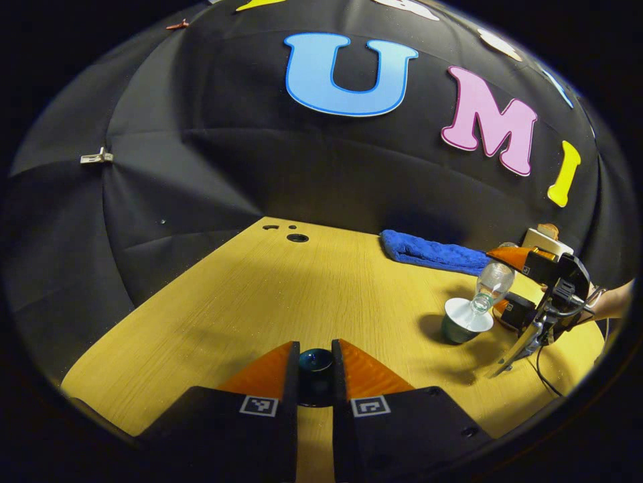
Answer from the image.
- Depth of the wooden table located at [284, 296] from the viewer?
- 30 centimetres.
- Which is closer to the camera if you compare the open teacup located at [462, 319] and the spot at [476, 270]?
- The open teacup located at [462, 319].
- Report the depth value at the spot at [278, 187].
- 56 centimetres.
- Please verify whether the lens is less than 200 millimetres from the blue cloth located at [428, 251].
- No.
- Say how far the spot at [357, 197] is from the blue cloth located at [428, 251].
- 25 centimetres.
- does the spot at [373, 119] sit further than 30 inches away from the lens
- No.
